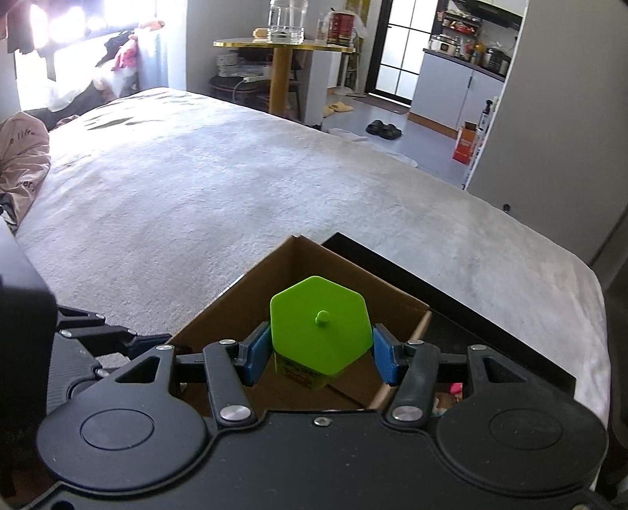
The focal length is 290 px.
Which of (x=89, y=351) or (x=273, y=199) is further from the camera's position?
(x=273, y=199)

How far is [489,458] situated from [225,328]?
22.7cm

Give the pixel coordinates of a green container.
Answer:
(320, 334)

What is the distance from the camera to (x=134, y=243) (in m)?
0.365

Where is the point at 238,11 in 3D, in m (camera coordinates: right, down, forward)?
(-0.485, -1.418, 1.192)

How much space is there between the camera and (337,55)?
2341 millimetres

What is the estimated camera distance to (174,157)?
0.558 meters

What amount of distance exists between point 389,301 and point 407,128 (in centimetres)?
230.6

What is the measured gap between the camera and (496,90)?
1.747m

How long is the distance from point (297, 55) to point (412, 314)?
160.2 centimetres

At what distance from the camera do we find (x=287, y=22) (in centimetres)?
65.9

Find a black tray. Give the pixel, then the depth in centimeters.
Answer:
[451,310], 32.3 centimeters

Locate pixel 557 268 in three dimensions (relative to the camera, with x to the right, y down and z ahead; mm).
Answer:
(468, 22, 443)

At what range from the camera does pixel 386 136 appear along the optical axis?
1.888m

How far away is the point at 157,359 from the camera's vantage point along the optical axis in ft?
0.251

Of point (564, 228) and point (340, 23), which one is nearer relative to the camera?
point (340, 23)

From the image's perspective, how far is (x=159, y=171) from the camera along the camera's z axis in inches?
20.14

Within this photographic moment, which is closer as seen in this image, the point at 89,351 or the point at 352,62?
the point at 89,351

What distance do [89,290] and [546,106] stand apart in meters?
1.626
